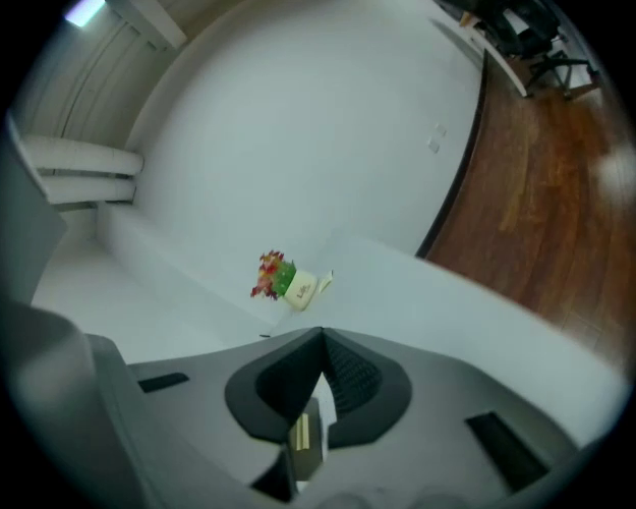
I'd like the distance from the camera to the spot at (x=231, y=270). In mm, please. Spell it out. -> Nine hundred six millimetres.
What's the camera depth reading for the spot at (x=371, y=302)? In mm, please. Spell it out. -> One hundred eighty-nine millimetres.
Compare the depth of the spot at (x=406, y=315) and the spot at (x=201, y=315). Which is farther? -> The spot at (x=201, y=315).
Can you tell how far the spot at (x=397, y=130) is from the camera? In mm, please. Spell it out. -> Seven hundred twelve millimetres.
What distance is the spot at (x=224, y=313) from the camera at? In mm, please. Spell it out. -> Seven hundred ninety-one millimetres.
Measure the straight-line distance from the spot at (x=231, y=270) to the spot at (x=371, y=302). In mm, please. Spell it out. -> Nine hundred fifty-one millimetres.
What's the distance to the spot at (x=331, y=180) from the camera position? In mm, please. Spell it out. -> Seven hundred ninety-nine millimetres.
